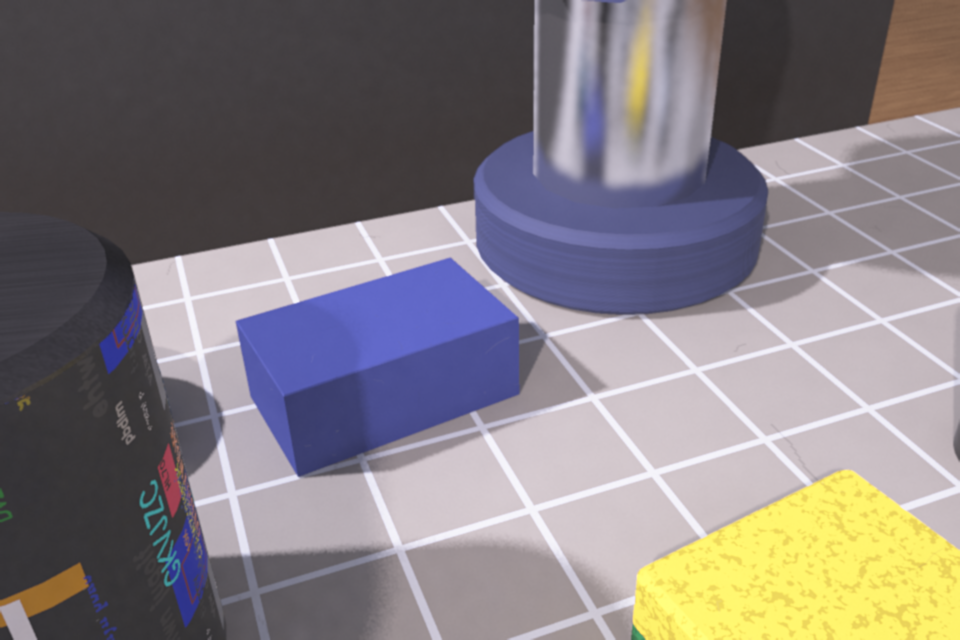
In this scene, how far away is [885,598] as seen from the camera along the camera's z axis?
0.685 feet

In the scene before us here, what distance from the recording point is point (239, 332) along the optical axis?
30.0 cm

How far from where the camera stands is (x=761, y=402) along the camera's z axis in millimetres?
310

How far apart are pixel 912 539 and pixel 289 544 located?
0.534 ft

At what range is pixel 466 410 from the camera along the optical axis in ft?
1.006

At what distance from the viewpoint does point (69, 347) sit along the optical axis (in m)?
0.155

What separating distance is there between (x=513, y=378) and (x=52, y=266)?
0.167 meters

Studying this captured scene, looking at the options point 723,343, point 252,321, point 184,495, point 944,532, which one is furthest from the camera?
point 723,343

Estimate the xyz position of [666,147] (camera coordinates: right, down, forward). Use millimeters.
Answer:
(69, -64, 344)

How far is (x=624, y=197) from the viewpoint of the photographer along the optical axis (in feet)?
1.157

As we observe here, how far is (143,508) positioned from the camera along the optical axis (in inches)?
7.08

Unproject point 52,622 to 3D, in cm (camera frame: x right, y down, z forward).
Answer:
(-7.8, 5.5, 17.0)

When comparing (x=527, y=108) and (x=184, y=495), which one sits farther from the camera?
(x=527, y=108)

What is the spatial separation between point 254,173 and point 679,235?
0.262 metres

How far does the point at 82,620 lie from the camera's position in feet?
0.571

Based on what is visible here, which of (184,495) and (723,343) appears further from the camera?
(723,343)

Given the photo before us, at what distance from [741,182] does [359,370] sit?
18.4cm

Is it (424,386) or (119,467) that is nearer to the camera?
(119,467)

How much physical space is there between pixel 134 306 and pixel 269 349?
0.373 feet

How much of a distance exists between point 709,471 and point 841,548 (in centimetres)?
6.3

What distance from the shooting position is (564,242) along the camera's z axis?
0.342 m

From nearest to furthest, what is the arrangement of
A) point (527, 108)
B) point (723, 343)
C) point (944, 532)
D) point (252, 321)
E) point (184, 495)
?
1. point (184, 495)
2. point (944, 532)
3. point (252, 321)
4. point (723, 343)
5. point (527, 108)

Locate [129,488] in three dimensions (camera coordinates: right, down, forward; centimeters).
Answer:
(-6.6, 3.2, 17.4)
